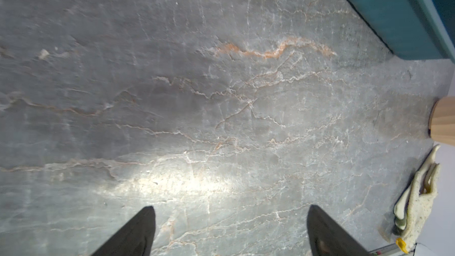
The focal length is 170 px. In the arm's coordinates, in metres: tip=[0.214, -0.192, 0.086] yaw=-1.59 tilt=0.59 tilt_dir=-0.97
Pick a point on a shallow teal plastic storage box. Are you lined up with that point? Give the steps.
Shallow teal plastic storage box: at (413, 8)
Going straight down, the gripper lands at: (187, 167)
Offset right in the picture ≈ 0.229 m
Offset up in the picture ≈ 0.146 m
Picture right, in the arm's axes = (cos(yaw), sin(yaw)) = (cos(-1.59), sin(-1.59)) = (-0.019, -1.000)
Picture up, in the arm's axes = (-sin(yaw), cos(yaw)) = (1.000, -0.019)
Move = offset right * picture right + offset up * picture up = 0.229 * (-0.019, -1.000) + 0.146 * (1.000, -0.019) = (0.142, -0.232) m
Target = tip + move = (0.214, -0.192) + (0.142, -0.232) = (0.356, -0.424) m
Distance to move = sqrt(0.142^2 + (-0.232)^2) = 0.272 m
Lined up (within 0.02 m)? 0.272 >= 0.02, so no
